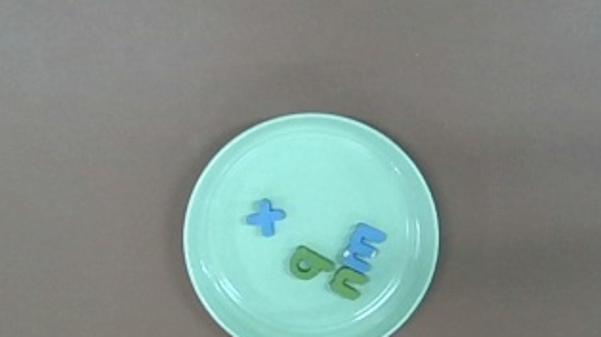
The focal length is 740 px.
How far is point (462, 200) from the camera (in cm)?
60.2
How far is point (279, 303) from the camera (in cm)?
61.1
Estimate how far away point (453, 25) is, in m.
0.58
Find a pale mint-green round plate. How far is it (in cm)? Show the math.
Location: (327, 170)
Endpoints: (184, 237), (437, 237)
Span in pixels = 437 - 184 = 253 px
Real span ~ 20.0 cm
Distance from the camera = focal length * real span / span in pixels = 740 * 20.0 / 253 = 58.5 cm
